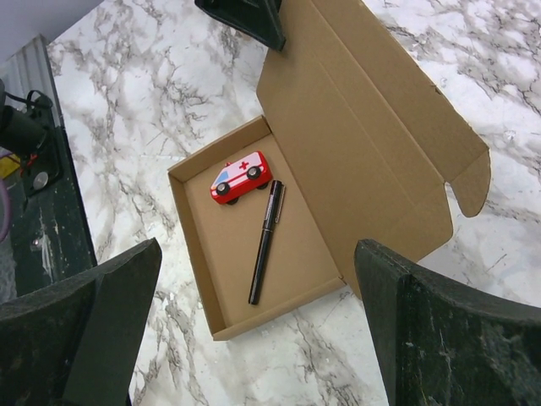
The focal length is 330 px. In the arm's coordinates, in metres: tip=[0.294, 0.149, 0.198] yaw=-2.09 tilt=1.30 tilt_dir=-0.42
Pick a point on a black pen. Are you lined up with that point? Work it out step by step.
Black pen: pixel (273, 211)
Where the gripper would land, going straight down: (322, 292)
Gap right in the image ~ -0.049 m
Gap up in the image ~ 0.090 m
Image right, in the arm's axes = (cos(yaw), sin(yaw)) = (cos(-2.09), sin(-2.09)) = (-0.496, -0.868)
Image up, in the arm's axes = (-sin(yaw), cos(yaw)) = (0.868, -0.496)
Move = gap right * image right + gap up * image up = -0.049 * (-0.496, -0.868) + 0.090 * (0.868, -0.496) = (0.102, -0.002) m
Goal = tip + move = (0.294, 0.149) + (0.102, -0.002) = (0.396, 0.147) m
Distance to move = sqrt(0.102**2 + (-0.002)**2) = 0.102 m
Lined up (within 0.02 m)? 0.102 >= 0.02, so no
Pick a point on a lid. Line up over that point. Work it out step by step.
Lid: pixel (370, 137)
Where the gripper would land, going straight down: (322, 292)
Gap right in the image ~ 0.057 m
Gap up in the image ~ 0.088 m
Image right, in the arm's axes = (cos(yaw), sin(yaw)) = (cos(-2.09), sin(-2.09)) = (-0.496, -0.868)
Image up, in the arm's axes = (-sin(yaw), cos(yaw)) = (0.868, -0.496)
Move = gap right * image right + gap up * image up = 0.057 * (-0.496, -0.868) + 0.088 * (0.868, -0.496) = (0.048, -0.093) m
Goal = tip + move = (0.294, 0.149) + (0.048, -0.093) = (0.342, 0.056) m
Distance to move = sqrt(0.048**2 + (-0.093)**2) = 0.105 m
Already lined up (within 0.02 m)? 0.105 >= 0.02, so no
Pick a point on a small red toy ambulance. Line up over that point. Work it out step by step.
Small red toy ambulance: pixel (248, 173)
Where the gripper would land, going straight down: (322, 292)
Gap right in the image ~ -0.070 m
Gap up in the image ~ 0.129 m
Image right, in the arm's axes = (cos(yaw), sin(yaw)) = (cos(-2.09), sin(-2.09)) = (-0.496, -0.868)
Image up, in the arm's axes = (-sin(yaw), cos(yaw)) = (0.868, -0.496)
Move = gap right * image right + gap up * image up = -0.070 * (-0.496, -0.868) + 0.129 * (0.868, -0.496) = (0.147, -0.003) m
Goal = tip + move = (0.294, 0.149) + (0.147, -0.003) = (0.441, 0.146) m
Distance to move = sqrt(0.147**2 + (-0.003)**2) = 0.147 m
Already lined up (within 0.02 m)? 0.147 >= 0.02, so no
